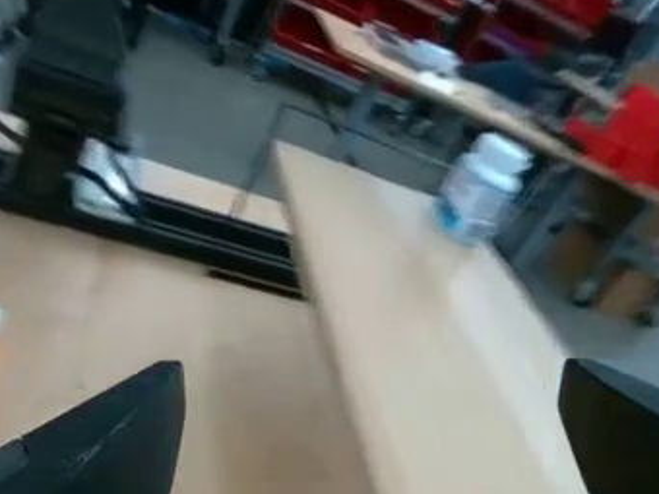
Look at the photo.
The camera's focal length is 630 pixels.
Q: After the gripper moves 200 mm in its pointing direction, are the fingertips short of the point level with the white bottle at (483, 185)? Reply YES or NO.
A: YES
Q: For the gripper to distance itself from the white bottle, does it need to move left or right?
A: left
